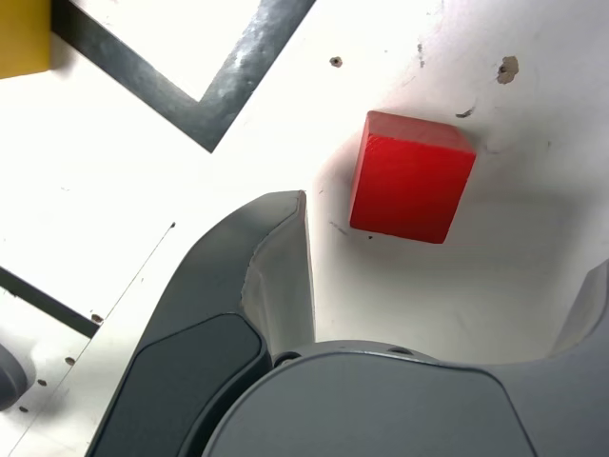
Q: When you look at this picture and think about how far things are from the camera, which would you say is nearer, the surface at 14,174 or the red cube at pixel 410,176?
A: red cube at pixel 410,176
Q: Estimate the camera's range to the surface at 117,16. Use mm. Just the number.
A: 165
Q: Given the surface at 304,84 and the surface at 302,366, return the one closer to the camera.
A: surface at 302,366
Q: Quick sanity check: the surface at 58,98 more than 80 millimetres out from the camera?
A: Yes
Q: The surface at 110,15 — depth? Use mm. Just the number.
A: 165
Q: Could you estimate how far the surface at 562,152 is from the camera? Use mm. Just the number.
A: 165
